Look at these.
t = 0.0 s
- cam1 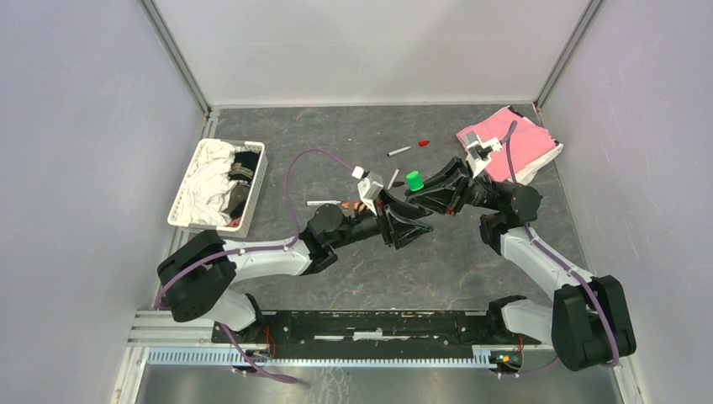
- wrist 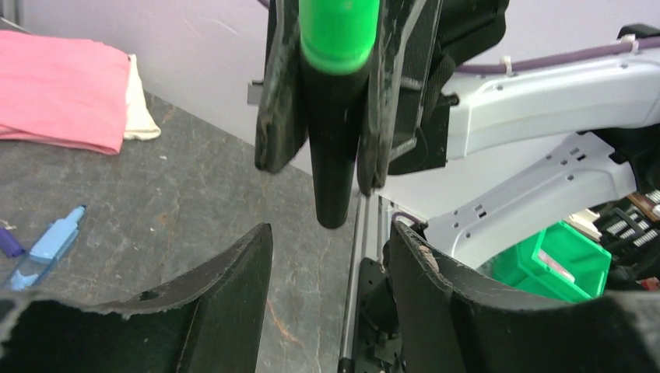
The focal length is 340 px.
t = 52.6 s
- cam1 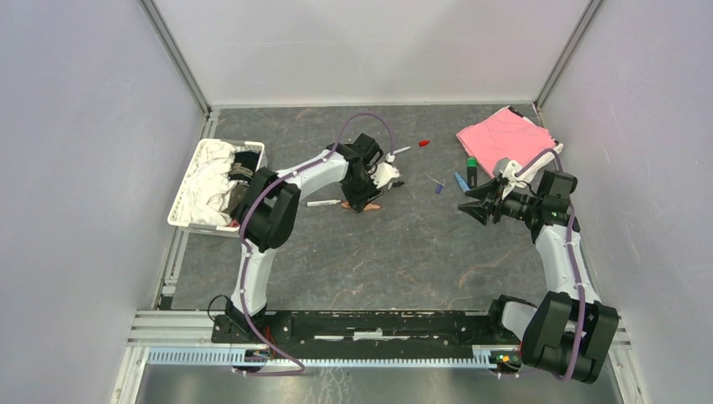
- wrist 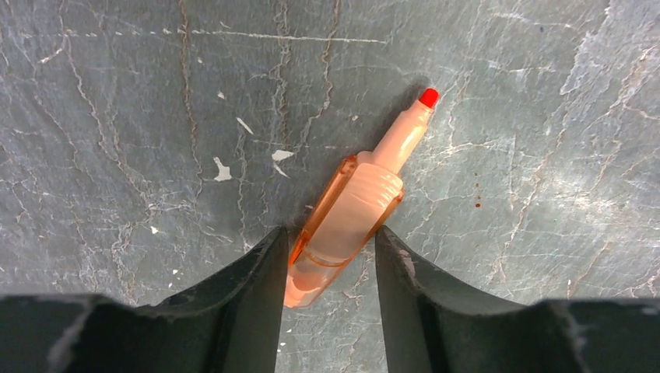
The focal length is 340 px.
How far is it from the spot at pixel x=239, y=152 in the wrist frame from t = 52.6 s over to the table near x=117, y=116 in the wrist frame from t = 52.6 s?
0.04 m
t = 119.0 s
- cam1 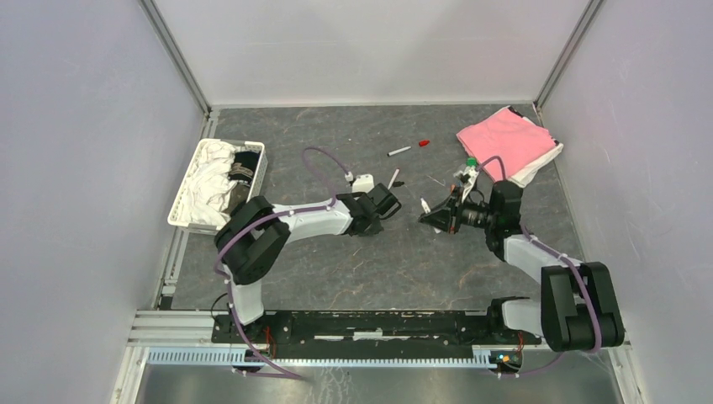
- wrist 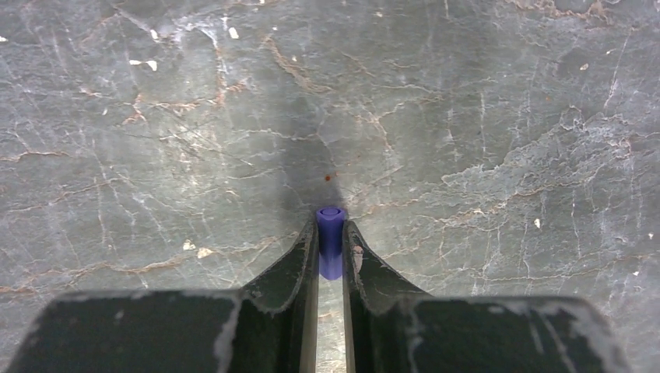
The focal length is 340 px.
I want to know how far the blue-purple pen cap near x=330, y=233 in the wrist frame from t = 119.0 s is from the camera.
0.14 m
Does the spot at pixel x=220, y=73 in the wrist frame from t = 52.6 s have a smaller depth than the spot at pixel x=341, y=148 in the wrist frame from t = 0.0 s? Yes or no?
no
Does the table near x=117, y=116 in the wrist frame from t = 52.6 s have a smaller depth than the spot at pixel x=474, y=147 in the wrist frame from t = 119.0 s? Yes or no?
yes
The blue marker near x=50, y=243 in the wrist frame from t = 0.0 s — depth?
0.32 m
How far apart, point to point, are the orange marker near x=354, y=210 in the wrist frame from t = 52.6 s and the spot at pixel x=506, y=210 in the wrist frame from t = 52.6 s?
0.07 m
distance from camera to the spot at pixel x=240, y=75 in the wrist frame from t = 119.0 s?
0.13 m
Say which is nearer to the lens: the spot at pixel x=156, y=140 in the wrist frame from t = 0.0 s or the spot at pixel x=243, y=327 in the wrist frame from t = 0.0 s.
the spot at pixel x=243, y=327 in the wrist frame from t = 0.0 s
